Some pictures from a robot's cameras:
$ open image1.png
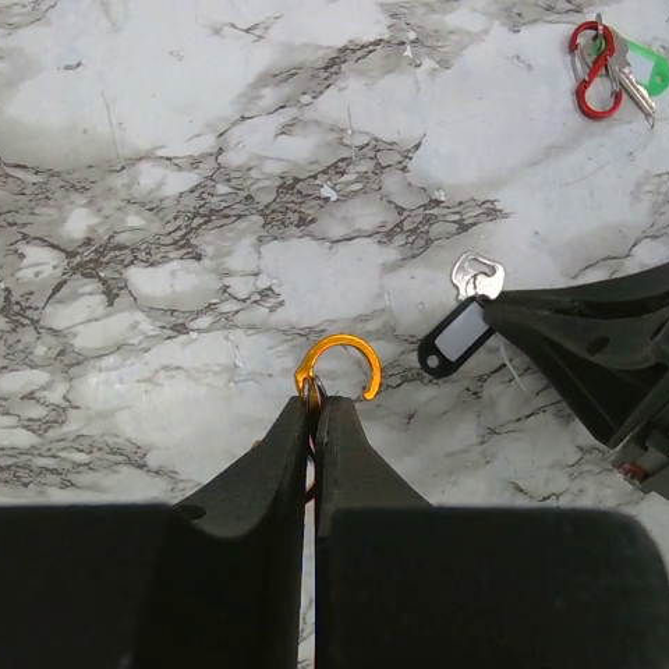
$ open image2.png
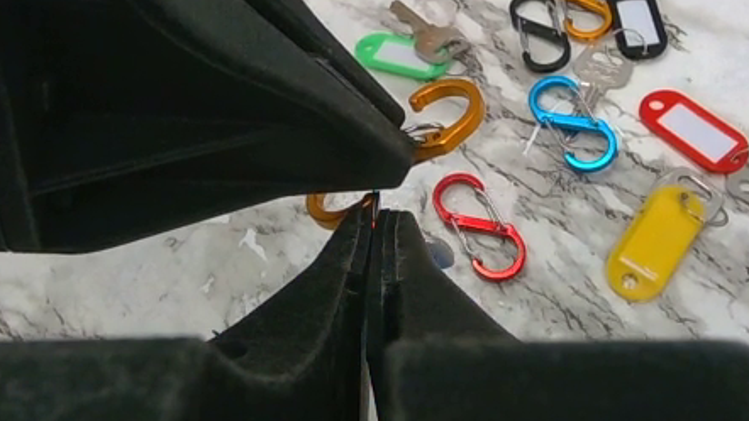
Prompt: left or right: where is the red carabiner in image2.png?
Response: right

